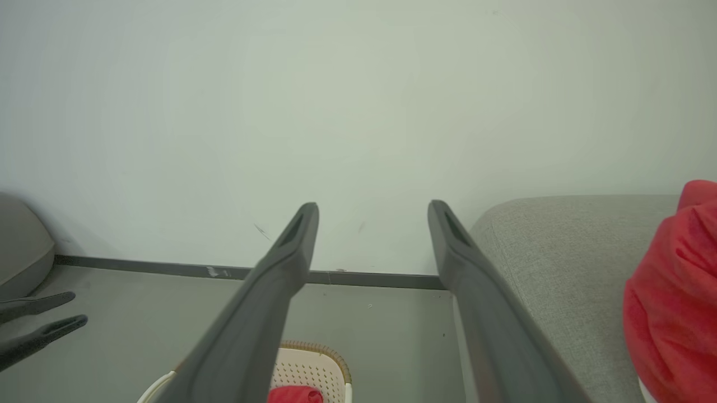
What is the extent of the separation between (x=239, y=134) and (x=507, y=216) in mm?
504

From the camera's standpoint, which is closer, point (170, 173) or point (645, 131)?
point (645, 131)

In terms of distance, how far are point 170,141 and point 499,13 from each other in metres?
0.644

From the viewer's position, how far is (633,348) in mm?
197

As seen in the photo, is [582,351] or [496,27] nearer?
[582,351]

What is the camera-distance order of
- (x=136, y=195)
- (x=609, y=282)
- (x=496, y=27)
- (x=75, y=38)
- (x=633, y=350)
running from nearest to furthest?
(x=633, y=350) < (x=609, y=282) < (x=496, y=27) < (x=75, y=38) < (x=136, y=195)

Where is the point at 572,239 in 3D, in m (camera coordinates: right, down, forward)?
(0.253, 0.019, 0.319)

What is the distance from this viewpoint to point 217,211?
672 millimetres

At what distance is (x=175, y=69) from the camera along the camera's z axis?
1.624ft

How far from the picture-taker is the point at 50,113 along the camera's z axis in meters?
0.588

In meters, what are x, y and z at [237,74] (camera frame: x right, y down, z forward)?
(-0.211, -0.263, 0.485)

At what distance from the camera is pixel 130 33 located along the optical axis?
471mm

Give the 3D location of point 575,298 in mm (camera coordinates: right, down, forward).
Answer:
(208, 71, 258)

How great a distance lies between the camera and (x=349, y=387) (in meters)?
0.392

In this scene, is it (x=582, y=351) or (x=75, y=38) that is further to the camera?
(x=75, y=38)

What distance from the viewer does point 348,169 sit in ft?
1.827

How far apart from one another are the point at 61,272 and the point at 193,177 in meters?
0.750

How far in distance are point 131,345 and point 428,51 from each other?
35.60 inches

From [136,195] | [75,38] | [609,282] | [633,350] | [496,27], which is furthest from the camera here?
[136,195]

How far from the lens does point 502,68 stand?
418 millimetres

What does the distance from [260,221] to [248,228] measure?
0.137ft

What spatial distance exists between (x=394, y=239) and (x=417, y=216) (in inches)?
3.23

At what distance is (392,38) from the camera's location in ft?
1.376
